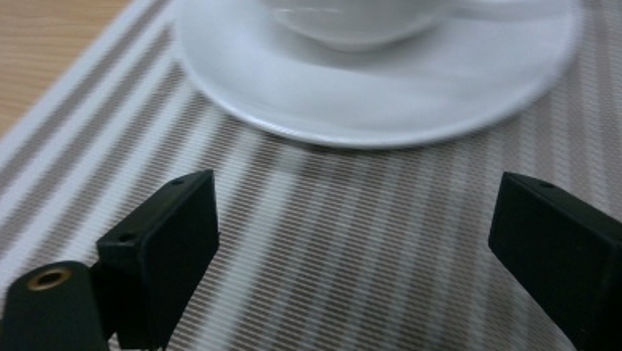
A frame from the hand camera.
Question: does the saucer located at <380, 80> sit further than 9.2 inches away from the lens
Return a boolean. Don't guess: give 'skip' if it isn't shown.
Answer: False

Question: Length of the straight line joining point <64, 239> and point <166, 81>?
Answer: About 3.5 inches apart.

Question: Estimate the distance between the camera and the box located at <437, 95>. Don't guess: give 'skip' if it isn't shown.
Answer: skip

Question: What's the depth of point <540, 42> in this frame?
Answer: It's 6.1 inches away.

